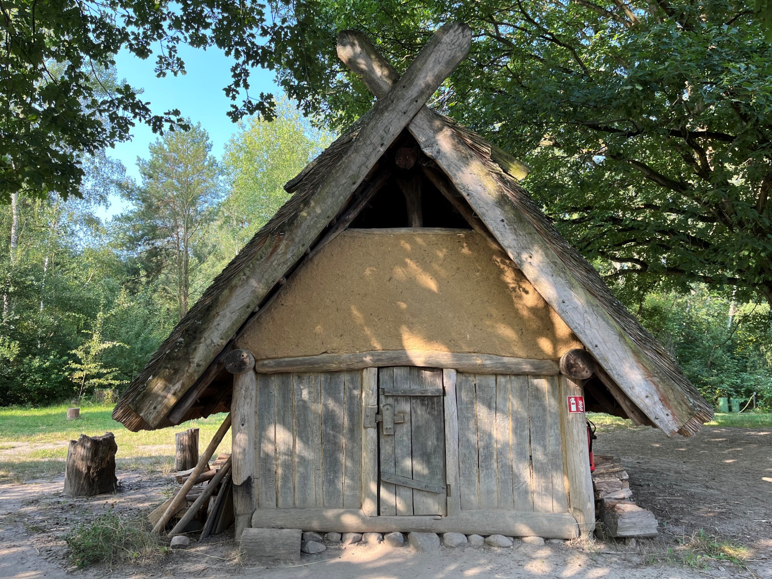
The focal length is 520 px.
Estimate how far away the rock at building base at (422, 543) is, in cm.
471.1
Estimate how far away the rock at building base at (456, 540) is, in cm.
472.7
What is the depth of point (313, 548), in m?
4.676
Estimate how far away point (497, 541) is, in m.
4.711
